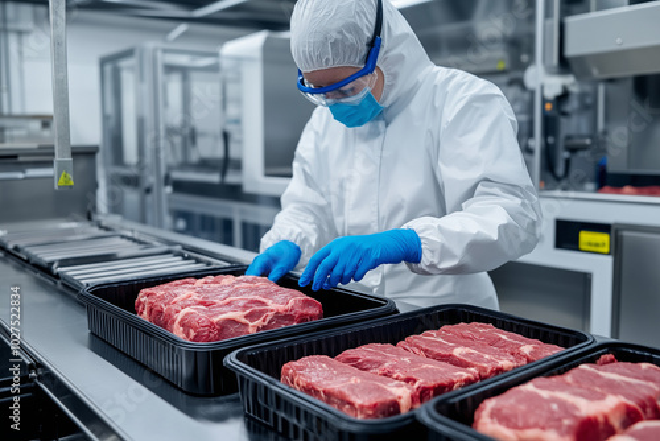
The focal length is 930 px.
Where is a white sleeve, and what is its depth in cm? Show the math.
Location: (479, 192)
Opposite edges: (469, 272), (493, 86)
Apparent span = √((493 − 469)² + (272 − 86)²) = 188 px
Physical span ≈ 33.6 cm
Depth = focal length × physical span / apparent span = 930 × 33.6 / 188 = 166.2 cm
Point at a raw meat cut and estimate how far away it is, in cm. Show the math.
Location: (223, 306)
Opposite edges: (135, 306), (321, 306)
Apparent span = 321 − 135 = 186 px
Physical span ≈ 28.5 cm
Depth = focal length × physical span / apparent span = 930 × 28.5 / 186 = 142.5 cm
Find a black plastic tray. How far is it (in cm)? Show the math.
Location: (205, 355)
Opposite edges: (91, 332), (395, 310)
Apparent span = √((395 − 91)² + (332 − 310)²) = 305 px
Physical span ≈ 44.3 cm
Depth = focal length × physical span / apparent span = 930 × 44.3 / 305 = 135.1 cm
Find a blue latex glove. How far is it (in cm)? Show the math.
Location: (359, 256)
Opposite edges: (300, 277), (419, 238)
Apparent span = √((419 − 300)² + (277 − 238)²) = 125 px
Physical span ≈ 20.7 cm
Depth = focal length × physical span / apparent span = 930 × 20.7 / 125 = 154.0 cm
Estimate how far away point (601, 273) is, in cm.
247.6
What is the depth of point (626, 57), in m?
2.60
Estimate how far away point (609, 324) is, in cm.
246.4
